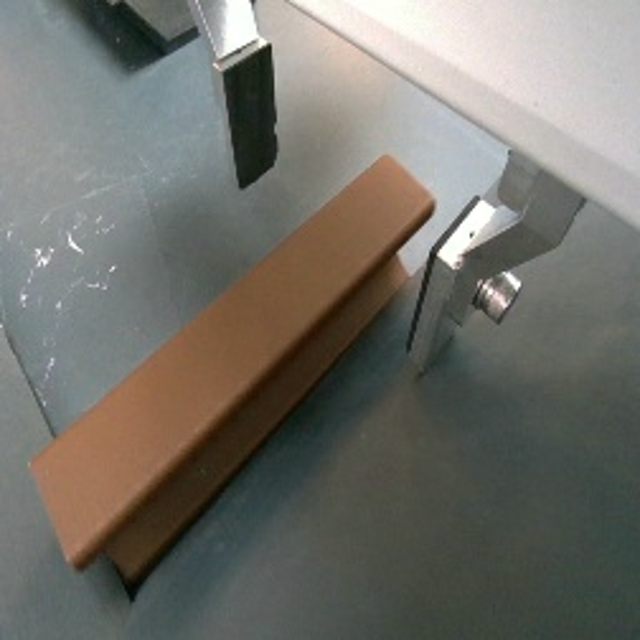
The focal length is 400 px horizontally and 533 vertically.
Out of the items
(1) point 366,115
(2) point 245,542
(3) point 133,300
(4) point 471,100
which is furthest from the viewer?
(1) point 366,115

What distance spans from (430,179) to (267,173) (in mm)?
93

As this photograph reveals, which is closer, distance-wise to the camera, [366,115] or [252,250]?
[252,250]

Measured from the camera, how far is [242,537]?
0.12 m

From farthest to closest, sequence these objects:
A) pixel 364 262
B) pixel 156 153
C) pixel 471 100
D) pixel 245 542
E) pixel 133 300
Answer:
pixel 156 153 > pixel 133 300 > pixel 364 262 > pixel 245 542 > pixel 471 100

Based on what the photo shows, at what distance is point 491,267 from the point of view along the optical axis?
113 millimetres

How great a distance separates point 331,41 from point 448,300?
21.4cm

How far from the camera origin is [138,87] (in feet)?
0.82

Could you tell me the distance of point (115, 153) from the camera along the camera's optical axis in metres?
0.23

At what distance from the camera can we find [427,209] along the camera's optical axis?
15.6 cm

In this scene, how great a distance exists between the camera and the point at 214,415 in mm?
125

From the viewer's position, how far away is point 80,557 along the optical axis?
10.7 cm

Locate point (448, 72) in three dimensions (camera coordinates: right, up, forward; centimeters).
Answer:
(2.4, 3.5, 7.4)

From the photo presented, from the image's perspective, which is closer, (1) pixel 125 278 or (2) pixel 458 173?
(1) pixel 125 278

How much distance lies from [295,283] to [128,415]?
0.06 m

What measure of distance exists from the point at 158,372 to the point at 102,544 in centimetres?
4.1

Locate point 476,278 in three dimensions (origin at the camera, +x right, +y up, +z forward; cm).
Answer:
(4.6, 0.9, 11.8)

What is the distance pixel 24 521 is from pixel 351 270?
0.12m

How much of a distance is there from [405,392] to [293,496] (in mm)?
44

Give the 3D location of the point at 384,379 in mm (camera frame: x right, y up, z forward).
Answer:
(23, -16, 139)

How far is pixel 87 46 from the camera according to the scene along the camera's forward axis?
10.44 inches

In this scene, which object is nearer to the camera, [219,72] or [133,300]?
[219,72]

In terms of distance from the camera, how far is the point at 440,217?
21.7cm
